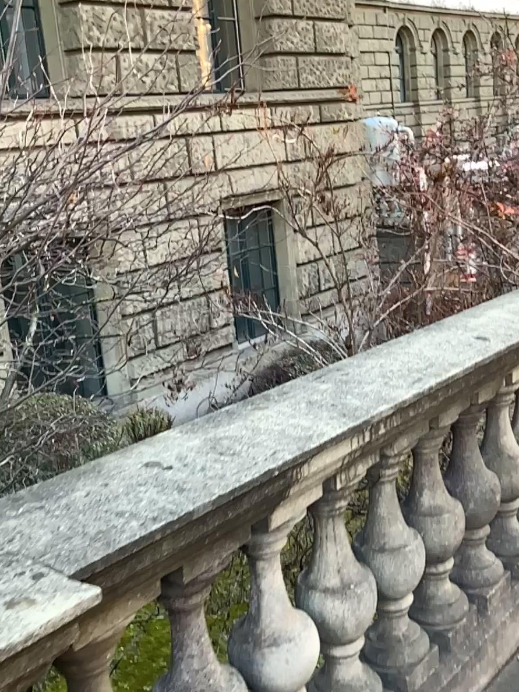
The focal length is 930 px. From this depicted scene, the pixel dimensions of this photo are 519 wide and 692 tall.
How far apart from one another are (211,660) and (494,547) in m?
1.30

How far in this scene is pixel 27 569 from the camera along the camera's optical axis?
1.34 meters

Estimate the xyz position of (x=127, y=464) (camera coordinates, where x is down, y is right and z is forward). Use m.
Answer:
(0.22, -0.25, 1.76)

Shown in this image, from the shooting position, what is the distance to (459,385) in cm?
246

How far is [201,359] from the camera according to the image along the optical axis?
2.68 m

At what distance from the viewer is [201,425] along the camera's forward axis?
1973 millimetres

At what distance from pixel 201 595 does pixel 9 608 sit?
2.29 ft

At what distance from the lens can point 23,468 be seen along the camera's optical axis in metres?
1.96

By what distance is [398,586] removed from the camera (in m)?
2.48

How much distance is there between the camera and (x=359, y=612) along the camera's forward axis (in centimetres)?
237

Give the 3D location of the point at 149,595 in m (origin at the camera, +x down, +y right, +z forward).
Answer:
(0.43, -0.19, 1.64)

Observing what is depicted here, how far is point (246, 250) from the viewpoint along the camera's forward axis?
456cm

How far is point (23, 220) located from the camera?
1871 mm

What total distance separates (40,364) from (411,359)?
3.04 ft

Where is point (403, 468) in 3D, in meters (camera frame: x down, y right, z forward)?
(0.32, 0.38, 2.42)

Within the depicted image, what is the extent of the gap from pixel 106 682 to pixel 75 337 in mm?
856
